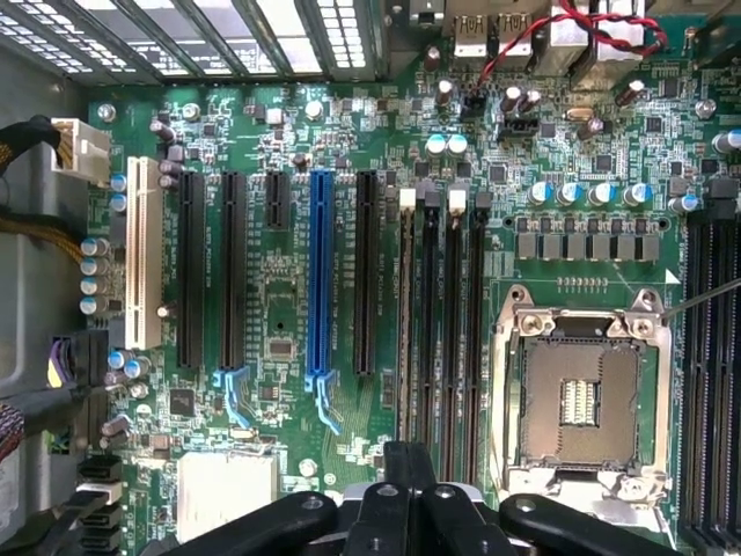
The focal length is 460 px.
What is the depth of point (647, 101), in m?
0.198
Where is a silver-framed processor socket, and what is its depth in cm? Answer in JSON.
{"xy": [579, 399], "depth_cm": 20.1}
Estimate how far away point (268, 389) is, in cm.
21.3
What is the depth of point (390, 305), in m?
0.207
